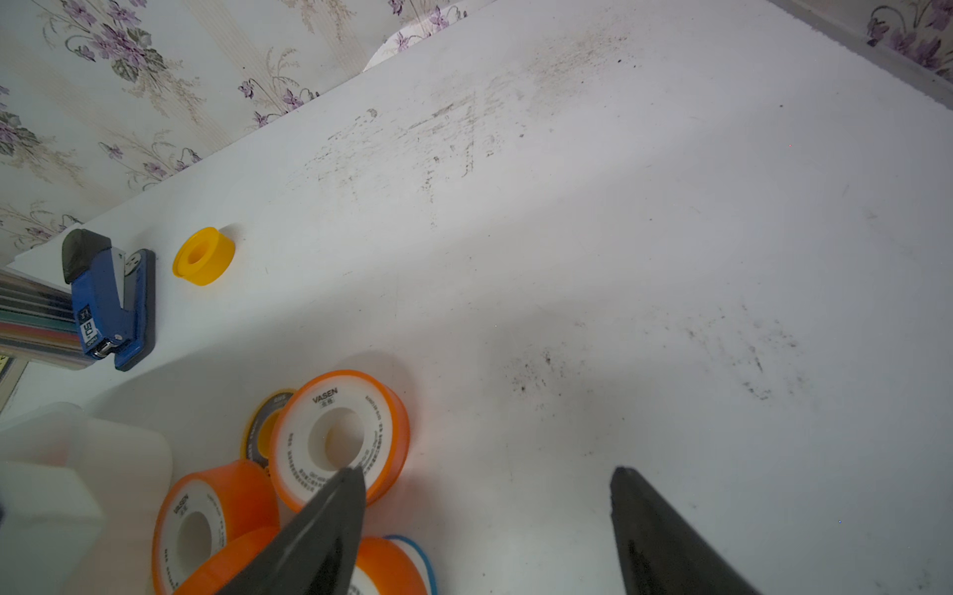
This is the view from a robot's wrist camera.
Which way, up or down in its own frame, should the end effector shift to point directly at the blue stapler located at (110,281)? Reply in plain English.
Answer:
For pointing at the blue stapler located at (110,281), the required vertical shift in the gripper frame is down.
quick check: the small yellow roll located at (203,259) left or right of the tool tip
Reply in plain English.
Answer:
Relative to the gripper, the small yellow roll located at (203,259) is on the left.
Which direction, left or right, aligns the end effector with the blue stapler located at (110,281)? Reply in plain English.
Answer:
Horizontally, the blue stapler located at (110,281) is offset from the gripper to the left.
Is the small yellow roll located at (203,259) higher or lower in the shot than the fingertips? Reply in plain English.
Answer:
In the shot, the small yellow roll located at (203,259) appears higher than the fingertips.
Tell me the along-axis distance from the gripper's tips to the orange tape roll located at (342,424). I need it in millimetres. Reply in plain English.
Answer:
To be level with the orange tape roll located at (342,424), the gripper must still advance 88 millimetres.
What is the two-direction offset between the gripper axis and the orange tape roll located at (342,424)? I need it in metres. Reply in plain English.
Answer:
Aligning the claw with the orange tape roll located at (342,424) in gripper coordinates takes 0.086 metres to the left and 0.071 metres down.
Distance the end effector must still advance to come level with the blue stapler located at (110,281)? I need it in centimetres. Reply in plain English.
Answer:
The fingertips would come level with the blue stapler located at (110,281) after a forward move of 23.6 centimetres.
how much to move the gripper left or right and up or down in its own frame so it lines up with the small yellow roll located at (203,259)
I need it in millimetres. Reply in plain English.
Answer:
Aligning the claw with the small yellow roll located at (203,259) in the gripper frame takes 275 millimetres to the left and 29 millimetres down.
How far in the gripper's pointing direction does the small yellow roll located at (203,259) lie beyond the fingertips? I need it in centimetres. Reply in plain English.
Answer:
The gripper's remaining advance to be level with the small yellow roll located at (203,259) is 24.4 centimetres.
